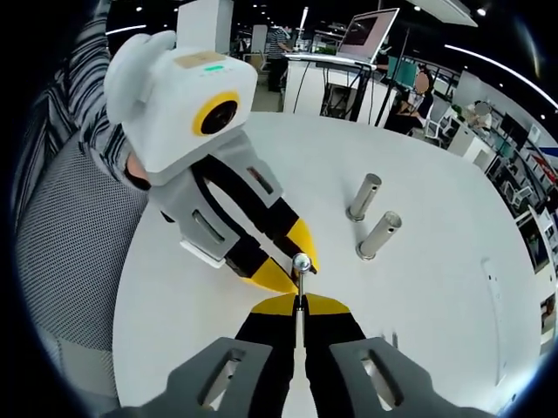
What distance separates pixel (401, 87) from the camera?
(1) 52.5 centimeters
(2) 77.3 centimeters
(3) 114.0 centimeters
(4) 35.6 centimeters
(3)
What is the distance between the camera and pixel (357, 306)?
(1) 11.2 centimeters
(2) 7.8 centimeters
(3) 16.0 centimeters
(3)
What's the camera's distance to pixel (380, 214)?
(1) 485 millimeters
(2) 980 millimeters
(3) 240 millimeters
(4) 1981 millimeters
(3)
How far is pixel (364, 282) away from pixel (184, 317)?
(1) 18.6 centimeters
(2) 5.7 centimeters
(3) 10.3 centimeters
(1)
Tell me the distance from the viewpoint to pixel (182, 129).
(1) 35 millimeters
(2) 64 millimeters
(2)
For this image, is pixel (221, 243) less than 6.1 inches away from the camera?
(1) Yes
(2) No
(1)
